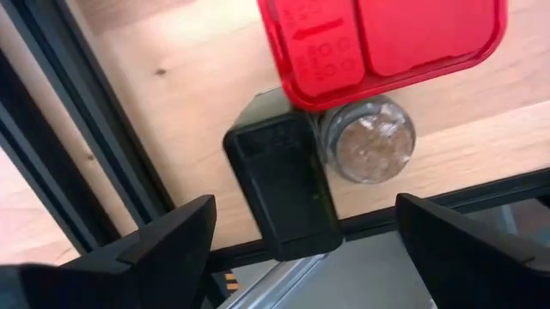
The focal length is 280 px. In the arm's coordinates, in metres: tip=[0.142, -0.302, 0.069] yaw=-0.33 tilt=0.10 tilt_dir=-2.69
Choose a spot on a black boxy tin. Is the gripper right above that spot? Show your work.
Black boxy tin: at (282, 184)
Spot straight below the gripper: (303, 205)
Gap right in the picture ~ -0.008 m
Gap up in the picture ~ 0.009 m
Picture right, in the arm's axes = (cos(yaw), sin(yaw)) = (cos(-0.33), sin(-0.33)) = (0.946, -0.324)
Picture up, in the arm's axes = (-sin(yaw), cos(yaw)) = (0.324, 0.946)
Move = gap right * picture right + gap up * picture up = -0.008 * (0.946, -0.324) + 0.009 * (0.324, 0.946) = (-0.005, 0.011) m
Goal = tip + move = (0.142, -0.302) + (-0.005, 0.011) = (0.137, -0.291) m
Distance to move = sqrt((-0.005)**2 + 0.011**2) = 0.012 m
Lined up (within 0.02 m)? 0.012 < 0.02, so yes
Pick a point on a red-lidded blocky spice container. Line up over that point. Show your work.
Red-lidded blocky spice container: at (382, 43)
Spot straight below the gripper: (303, 205)
Gap right in the picture ~ 0.021 m
Gap up in the picture ~ 0.059 m
Picture right, in the arm's axes = (cos(yaw), sin(yaw)) = (cos(-0.33), sin(-0.33)) = (0.946, -0.324)
Picture up, in the arm's axes = (-sin(yaw), cos(yaw)) = (0.324, 0.946)
Move = gap right * picture right + gap up * picture up = 0.021 * (0.946, -0.324) + 0.059 * (0.324, 0.946) = (0.039, 0.049) m
Goal = tip + move = (0.142, -0.302) + (0.039, 0.049) = (0.181, -0.253) m
Distance to move = sqrt(0.039**2 + 0.049**2) = 0.063 m
Lined up already (within 0.02 m)? 0.063 >= 0.02, so no
